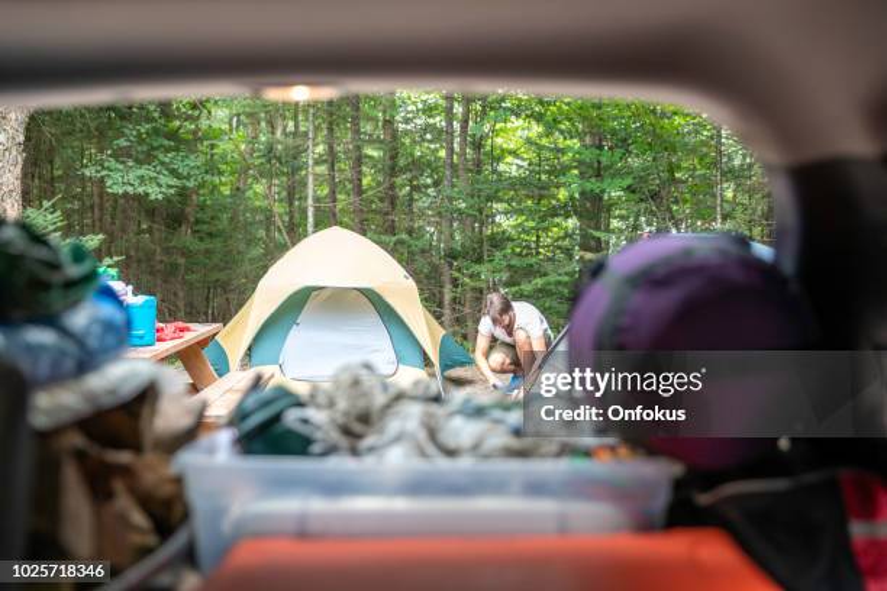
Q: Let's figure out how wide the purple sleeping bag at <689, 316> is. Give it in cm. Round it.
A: 31cm
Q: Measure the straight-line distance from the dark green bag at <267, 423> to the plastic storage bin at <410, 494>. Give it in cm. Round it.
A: 24cm
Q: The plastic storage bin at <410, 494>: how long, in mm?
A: 639mm
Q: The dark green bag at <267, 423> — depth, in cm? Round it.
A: 161cm
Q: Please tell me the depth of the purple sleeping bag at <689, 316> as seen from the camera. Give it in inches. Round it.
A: 62in
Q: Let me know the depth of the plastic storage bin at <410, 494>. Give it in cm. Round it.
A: 152cm
